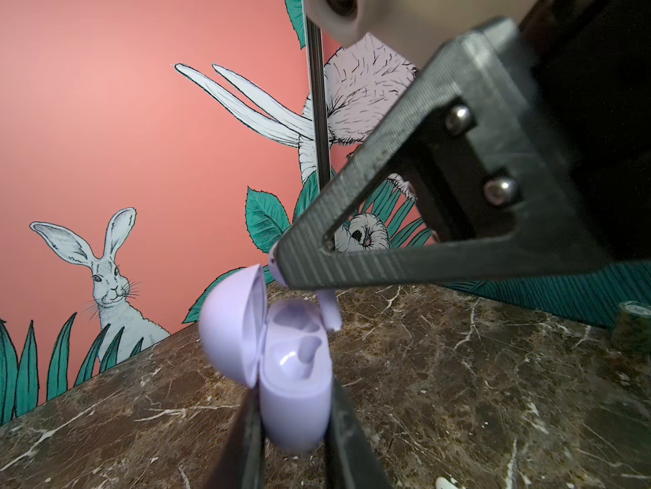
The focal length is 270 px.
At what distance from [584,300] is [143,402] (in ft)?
2.826

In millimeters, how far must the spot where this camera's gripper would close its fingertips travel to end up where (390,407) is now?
378

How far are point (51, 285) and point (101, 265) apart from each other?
83 mm

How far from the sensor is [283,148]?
84.2cm

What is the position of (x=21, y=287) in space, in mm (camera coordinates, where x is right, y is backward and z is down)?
(-530, -421, 71)

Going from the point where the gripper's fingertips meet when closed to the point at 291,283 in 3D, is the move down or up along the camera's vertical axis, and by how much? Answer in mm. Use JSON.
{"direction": "up", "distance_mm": 37}

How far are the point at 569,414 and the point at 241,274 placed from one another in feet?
1.652

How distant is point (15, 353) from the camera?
423mm

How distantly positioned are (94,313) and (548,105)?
69.9 cm

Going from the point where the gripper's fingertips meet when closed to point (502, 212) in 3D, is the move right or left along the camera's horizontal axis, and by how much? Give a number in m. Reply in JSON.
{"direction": "right", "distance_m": 0.057}

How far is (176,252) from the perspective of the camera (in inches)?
24.50

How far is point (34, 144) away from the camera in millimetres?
413

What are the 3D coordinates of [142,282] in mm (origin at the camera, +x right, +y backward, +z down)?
(-411, -572, 80)

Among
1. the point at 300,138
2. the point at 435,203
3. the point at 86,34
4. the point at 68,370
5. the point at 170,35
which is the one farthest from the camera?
the point at 300,138

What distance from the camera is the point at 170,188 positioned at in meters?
0.595

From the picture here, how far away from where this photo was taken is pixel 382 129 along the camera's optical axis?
0.270ft

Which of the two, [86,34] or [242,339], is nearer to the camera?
[242,339]

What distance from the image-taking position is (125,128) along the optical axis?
1.687ft

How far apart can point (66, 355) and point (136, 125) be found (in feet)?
1.479

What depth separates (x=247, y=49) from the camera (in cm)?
70.6

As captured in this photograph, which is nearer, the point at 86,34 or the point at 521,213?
the point at 521,213

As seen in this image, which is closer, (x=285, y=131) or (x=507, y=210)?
(x=507, y=210)

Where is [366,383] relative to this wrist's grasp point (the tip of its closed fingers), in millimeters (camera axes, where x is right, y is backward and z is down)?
(73, -361, 161)

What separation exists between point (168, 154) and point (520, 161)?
67.5 centimetres

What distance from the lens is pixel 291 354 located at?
0.078 meters

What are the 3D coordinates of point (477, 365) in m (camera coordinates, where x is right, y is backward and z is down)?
(0.243, -0.485, 0.184)

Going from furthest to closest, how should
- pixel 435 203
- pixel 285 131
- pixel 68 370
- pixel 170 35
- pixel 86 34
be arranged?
pixel 285 131
pixel 170 35
pixel 68 370
pixel 86 34
pixel 435 203
